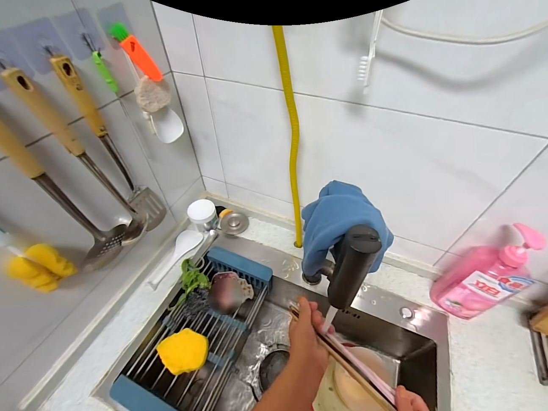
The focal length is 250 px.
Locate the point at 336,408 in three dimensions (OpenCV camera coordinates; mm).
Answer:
(153, 499, 605)

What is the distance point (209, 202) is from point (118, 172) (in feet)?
0.92

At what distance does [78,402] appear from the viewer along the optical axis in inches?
18.78

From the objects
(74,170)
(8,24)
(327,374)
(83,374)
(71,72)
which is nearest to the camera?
(8,24)

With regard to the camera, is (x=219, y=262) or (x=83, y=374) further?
(x=219, y=262)

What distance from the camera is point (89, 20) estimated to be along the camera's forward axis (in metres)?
0.37

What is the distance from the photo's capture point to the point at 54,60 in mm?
332

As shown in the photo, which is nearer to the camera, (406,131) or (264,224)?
(406,131)

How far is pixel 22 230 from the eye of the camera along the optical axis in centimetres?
37.2

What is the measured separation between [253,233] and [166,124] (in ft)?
1.23

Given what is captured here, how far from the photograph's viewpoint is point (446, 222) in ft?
1.75

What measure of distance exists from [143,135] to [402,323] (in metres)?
0.72

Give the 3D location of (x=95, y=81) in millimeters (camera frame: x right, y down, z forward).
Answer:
(-289, -200, 397)

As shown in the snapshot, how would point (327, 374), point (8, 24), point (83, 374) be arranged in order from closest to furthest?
point (8, 24), point (83, 374), point (327, 374)

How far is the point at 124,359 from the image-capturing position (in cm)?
52.8

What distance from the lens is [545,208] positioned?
48.0 centimetres

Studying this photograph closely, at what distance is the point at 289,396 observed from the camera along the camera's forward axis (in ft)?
1.10

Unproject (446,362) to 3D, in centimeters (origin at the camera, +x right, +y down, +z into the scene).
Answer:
(36.7, 33.4, 52.2)

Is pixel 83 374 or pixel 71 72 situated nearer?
pixel 71 72

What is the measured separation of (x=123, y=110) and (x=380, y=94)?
1.512 feet

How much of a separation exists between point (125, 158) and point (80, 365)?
1.450ft

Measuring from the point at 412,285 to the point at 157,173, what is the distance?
70.3 centimetres

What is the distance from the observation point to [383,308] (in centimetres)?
60.4
